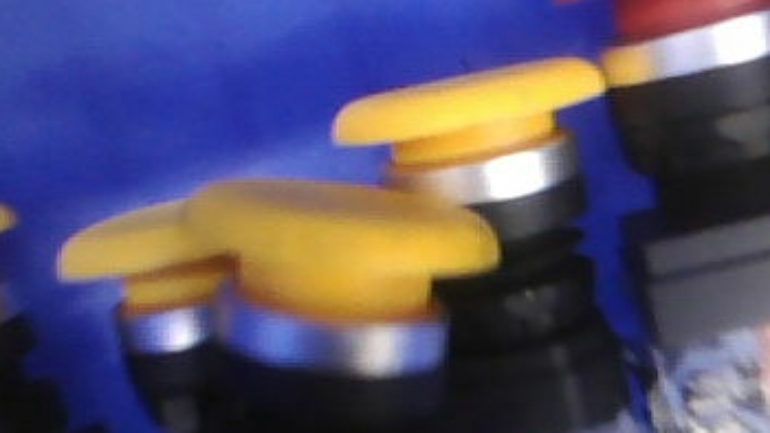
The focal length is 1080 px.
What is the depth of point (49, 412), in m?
0.17
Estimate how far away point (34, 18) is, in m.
0.17
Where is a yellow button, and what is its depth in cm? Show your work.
Position in the image: (476, 117)
Edge pixels: (344, 144), (604, 89)
Apparent size = √((604 − 344)² + (144 − 89)²) = 266 px
Actual size ≈ 3.5 cm
Depth = focal length × actual size / apparent size = 1080 × 3.5 / 266 = 14.2 cm
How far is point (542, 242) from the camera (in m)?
0.15
